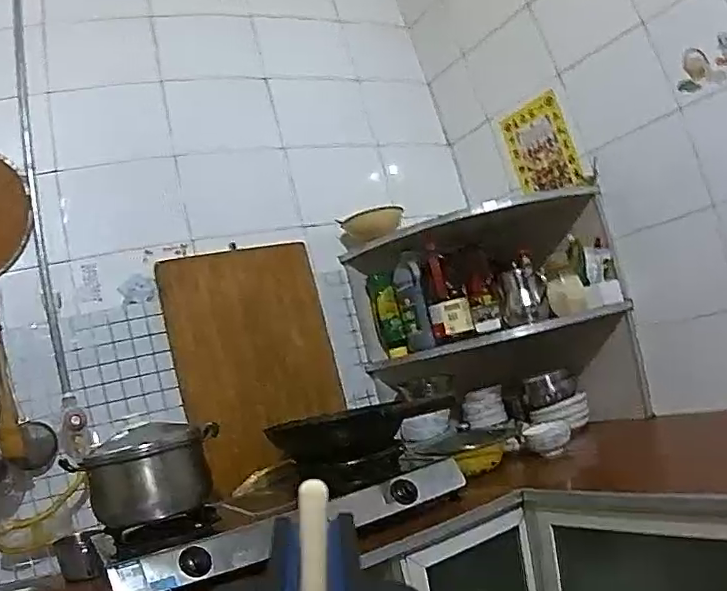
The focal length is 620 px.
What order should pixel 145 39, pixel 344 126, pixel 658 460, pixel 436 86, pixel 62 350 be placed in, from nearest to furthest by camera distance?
pixel 658 460 < pixel 62 350 < pixel 145 39 < pixel 344 126 < pixel 436 86

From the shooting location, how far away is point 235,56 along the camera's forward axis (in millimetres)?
1785

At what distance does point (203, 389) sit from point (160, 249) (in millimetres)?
381

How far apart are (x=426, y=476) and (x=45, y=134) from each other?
50.23 inches

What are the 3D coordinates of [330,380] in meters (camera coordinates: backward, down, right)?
(-1.653, 0.229, -0.089)

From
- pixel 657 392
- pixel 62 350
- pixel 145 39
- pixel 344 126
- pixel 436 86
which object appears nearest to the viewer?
pixel 62 350

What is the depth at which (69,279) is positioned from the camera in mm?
1396

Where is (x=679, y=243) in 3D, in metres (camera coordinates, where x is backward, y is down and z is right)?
(-1.416, -0.150, 0.800)

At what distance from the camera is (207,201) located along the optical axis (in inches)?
64.12

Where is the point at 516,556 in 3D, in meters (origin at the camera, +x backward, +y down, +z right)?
(-1.152, 0.522, 0.322)

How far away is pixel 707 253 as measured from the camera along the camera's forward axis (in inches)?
53.01

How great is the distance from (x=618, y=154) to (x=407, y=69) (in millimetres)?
892

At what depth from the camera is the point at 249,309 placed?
1593 millimetres

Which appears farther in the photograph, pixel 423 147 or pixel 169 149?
pixel 423 147

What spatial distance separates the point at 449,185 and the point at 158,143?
3.191 ft

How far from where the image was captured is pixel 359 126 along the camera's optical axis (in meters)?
1.947

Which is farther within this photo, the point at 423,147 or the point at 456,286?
the point at 423,147

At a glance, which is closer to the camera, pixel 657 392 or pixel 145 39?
pixel 657 392

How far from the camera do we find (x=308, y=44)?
1932 mm

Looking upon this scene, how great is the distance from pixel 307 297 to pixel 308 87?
0.703 m

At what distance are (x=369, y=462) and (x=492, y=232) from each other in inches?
30.40

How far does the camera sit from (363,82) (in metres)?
2.002

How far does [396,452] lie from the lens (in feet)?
4.226
